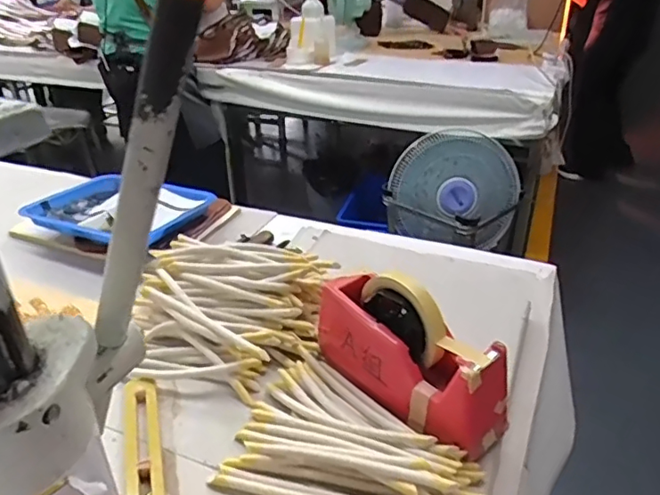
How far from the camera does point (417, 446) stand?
1.544 feet

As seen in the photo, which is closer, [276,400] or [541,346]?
[276,400]

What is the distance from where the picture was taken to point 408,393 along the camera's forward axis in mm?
512

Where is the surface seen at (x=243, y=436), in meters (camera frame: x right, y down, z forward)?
(-0.080, 0.174, 0.513)

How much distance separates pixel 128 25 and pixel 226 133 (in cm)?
49.5

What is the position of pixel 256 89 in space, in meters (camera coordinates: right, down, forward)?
(-0.254, -0.549, 1.934)

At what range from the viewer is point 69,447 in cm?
21.3

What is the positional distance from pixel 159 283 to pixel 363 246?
34.1 centimetres

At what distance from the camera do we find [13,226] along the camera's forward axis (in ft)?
3.138

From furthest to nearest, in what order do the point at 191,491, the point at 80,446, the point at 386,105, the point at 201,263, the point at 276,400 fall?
1. the point at 386,105
2. the point at 201,263
3. the point at 276,400
4. the point at 191,491
5. the point at 80,446

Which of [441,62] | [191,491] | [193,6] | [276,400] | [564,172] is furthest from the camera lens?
[564,172]

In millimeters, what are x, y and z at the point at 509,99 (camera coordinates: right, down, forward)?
(549, -454, 1707)

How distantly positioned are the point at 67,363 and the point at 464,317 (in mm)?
723

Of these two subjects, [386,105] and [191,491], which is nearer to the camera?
[191,491]

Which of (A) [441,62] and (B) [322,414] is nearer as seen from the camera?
(B) [322,414]

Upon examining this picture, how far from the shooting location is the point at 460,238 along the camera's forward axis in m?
1.622

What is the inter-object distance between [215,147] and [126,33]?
0.466 m

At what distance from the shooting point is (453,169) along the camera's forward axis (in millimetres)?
1750

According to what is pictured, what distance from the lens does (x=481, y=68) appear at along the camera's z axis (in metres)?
2.014

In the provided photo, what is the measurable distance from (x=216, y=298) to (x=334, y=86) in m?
1.395

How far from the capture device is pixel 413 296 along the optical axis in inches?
19.91

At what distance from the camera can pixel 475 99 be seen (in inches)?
67.89

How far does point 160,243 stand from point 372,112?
1.204 m
